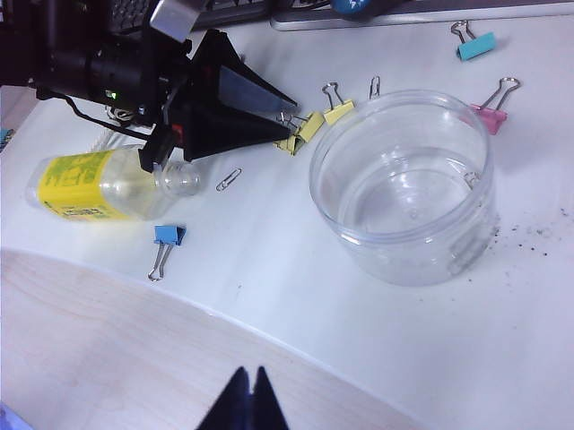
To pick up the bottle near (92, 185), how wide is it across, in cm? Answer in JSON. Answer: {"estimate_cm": 6.2}
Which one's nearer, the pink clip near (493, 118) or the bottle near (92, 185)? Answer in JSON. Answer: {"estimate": "pink clip"}
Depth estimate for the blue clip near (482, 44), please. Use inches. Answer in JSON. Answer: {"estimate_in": 12.1}
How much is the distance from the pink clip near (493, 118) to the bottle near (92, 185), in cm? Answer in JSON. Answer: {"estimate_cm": 31.5}
